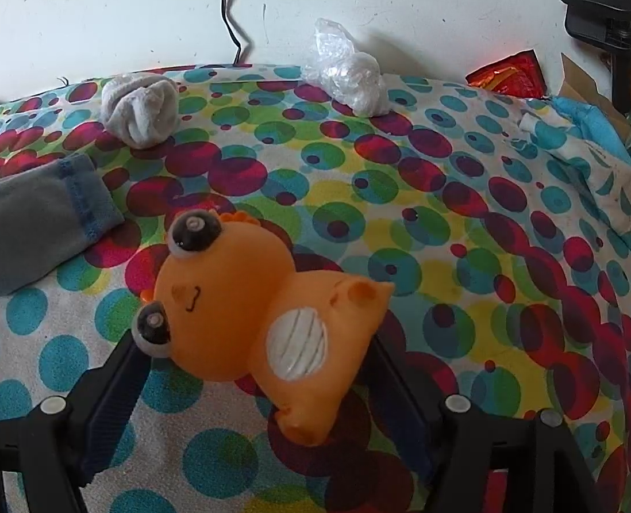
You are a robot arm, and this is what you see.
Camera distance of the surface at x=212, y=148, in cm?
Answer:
~18.8 centimeters.
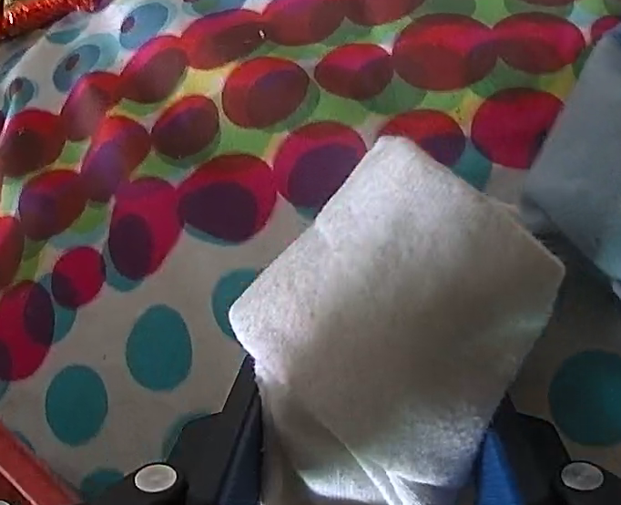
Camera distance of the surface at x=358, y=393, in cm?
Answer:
~8.8 centimeters.
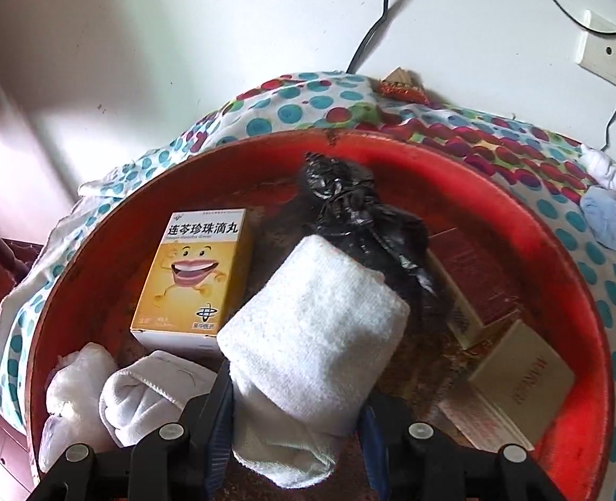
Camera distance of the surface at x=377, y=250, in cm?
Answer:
~17.7 centimeters.
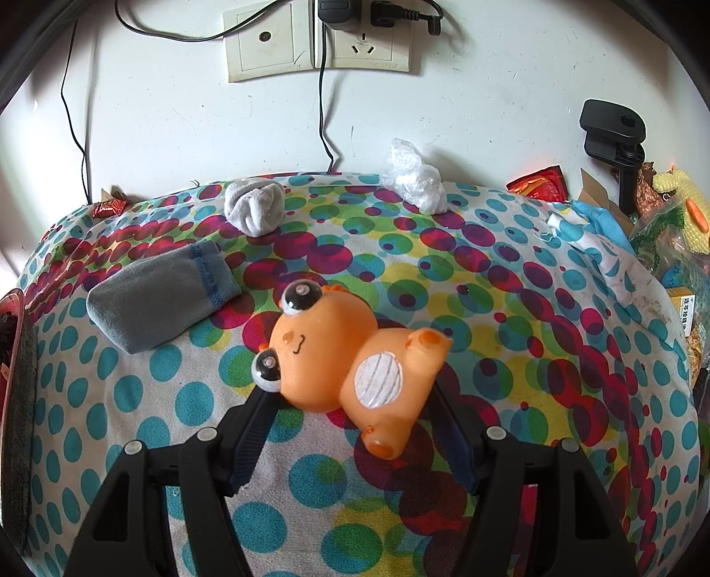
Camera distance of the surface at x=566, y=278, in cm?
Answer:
~17.2 centimeters.
